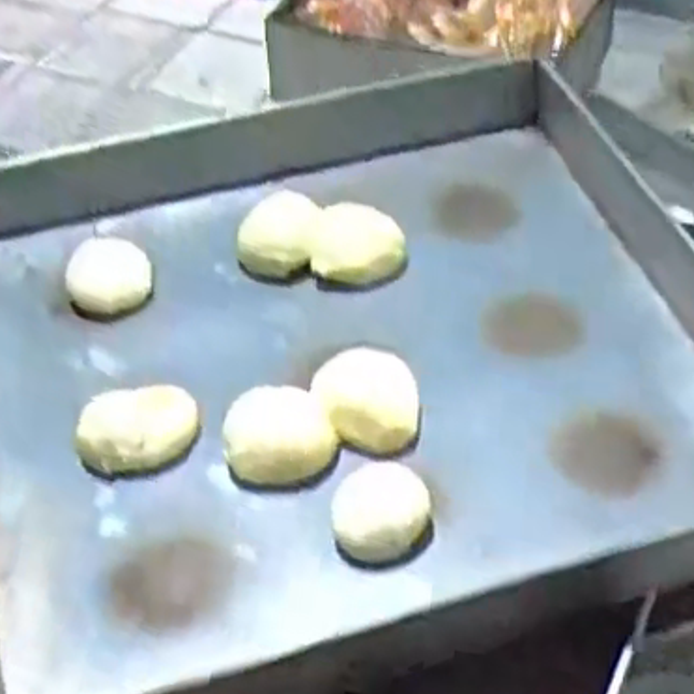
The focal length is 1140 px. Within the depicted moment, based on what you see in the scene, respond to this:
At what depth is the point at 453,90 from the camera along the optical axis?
0.935 metres

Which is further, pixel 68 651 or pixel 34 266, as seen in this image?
pixel 34 266

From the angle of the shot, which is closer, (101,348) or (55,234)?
(101,348)

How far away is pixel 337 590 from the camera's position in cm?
63.1

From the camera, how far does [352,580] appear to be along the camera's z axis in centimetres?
63.4

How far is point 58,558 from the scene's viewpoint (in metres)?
0.654

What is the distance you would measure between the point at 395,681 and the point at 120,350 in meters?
0.340

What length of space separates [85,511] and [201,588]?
0.303 ft

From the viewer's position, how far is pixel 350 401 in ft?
2.263

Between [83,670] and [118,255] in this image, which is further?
[118,255]

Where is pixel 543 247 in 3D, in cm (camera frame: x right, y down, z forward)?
(14.1, -7.1, 81.1)

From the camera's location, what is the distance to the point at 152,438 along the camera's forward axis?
67.9cm

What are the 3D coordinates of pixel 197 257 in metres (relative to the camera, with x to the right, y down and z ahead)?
(-0.108, -0.065, 0.832)

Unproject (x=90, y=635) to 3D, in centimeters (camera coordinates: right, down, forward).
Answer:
(-13.9, 15.7, 62.1)

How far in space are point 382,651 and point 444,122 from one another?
1.685 ft

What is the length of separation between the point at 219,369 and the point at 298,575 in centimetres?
19.2

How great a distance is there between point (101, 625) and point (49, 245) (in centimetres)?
34.4

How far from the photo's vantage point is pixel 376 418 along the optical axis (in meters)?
0.690

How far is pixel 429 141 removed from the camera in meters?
0.919

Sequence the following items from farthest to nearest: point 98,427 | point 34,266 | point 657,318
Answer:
point 34,266, point 657,318, point 98,427

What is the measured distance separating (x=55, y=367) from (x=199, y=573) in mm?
212

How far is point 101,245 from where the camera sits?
81.0 cm

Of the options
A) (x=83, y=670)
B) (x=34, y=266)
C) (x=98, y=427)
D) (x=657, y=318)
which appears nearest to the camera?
(x=83, y=670)
